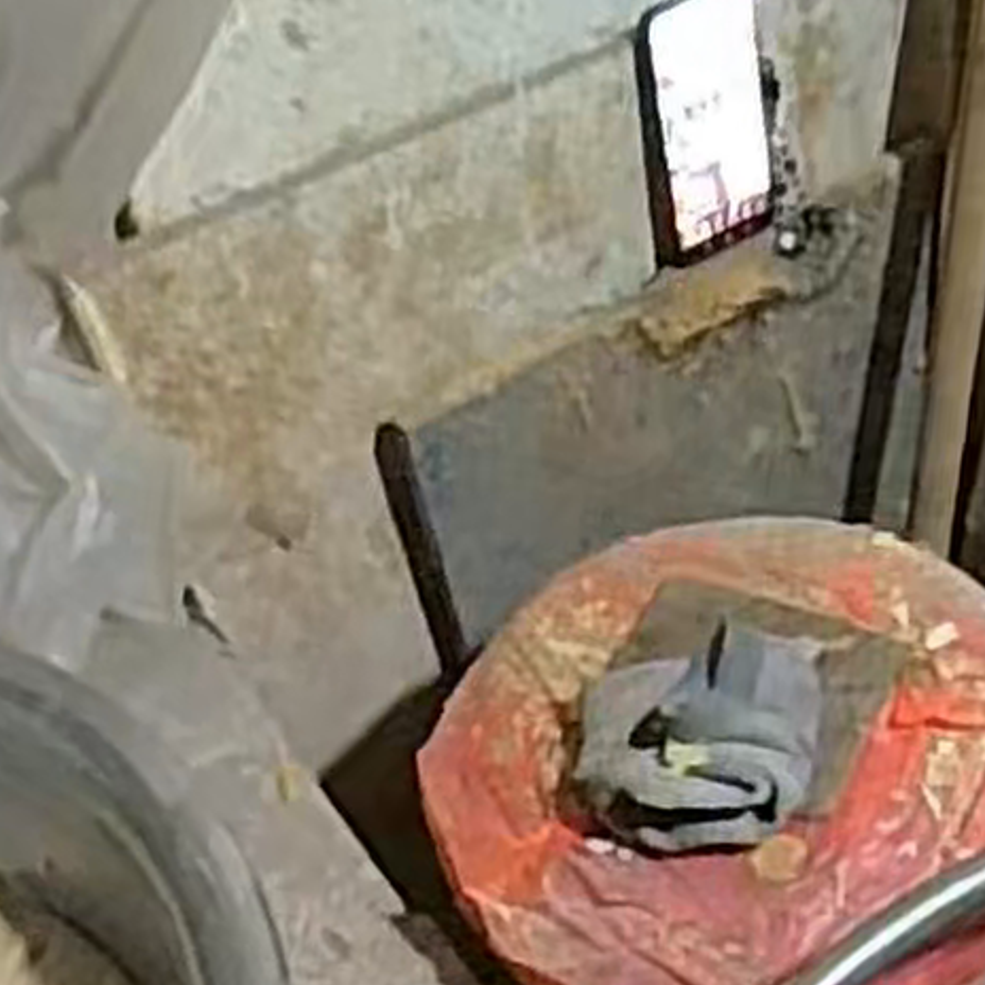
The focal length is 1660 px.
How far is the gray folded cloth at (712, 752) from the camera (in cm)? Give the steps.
Edge pixels: (577, 738), (820, 738)
Physical size ≈ 11.7 cm
Apparent size = 820 - 577 = 243 px
Distance from the camera = focal length × physical size / apparent size = 1660 × 11.7 / 243 = 79.9 cm
